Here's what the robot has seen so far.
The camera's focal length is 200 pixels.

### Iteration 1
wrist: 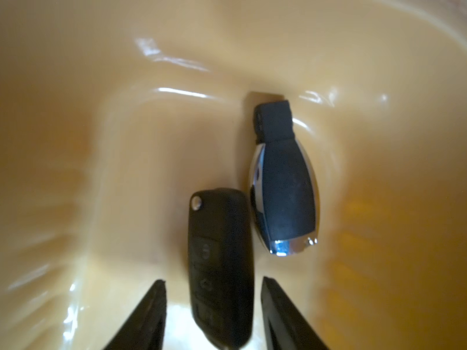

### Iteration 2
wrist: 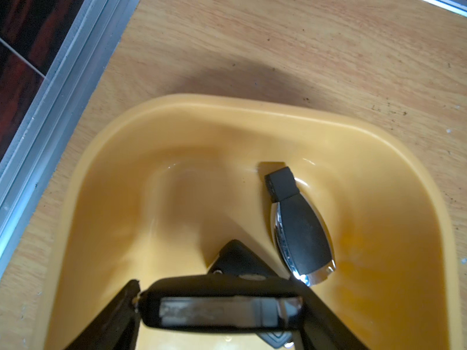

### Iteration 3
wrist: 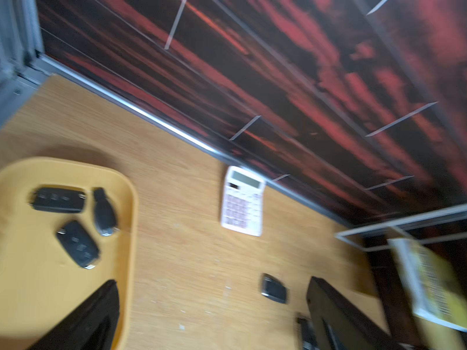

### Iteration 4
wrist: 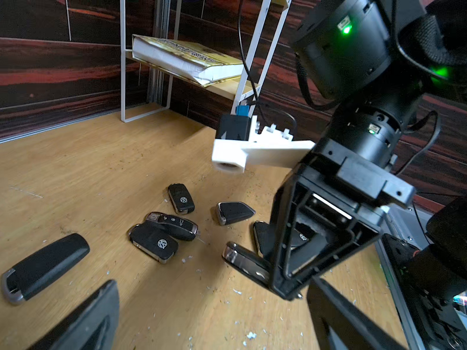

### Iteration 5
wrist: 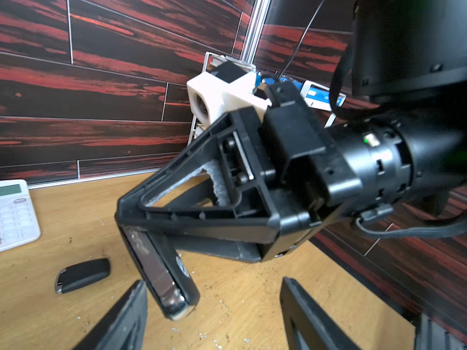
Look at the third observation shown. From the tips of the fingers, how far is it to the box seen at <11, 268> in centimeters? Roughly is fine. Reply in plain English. About 31 cm.
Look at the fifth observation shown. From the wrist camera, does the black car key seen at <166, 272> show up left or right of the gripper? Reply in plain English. Left!
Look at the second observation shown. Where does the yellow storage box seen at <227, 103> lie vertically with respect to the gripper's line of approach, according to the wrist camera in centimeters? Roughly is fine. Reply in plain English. Target offset 7 cm up.
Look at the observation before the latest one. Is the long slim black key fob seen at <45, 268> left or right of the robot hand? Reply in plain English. Should be left.
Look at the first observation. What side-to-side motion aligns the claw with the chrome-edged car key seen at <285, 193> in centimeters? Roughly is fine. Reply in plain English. 4 cm to the right, more or less.
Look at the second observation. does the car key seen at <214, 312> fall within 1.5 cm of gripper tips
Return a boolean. False
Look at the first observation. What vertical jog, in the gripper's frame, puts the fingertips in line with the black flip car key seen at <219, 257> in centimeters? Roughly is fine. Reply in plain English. 2 cm up in the tool frame.
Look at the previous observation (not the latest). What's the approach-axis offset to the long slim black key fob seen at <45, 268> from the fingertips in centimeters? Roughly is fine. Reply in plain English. I'd say 8 cm.
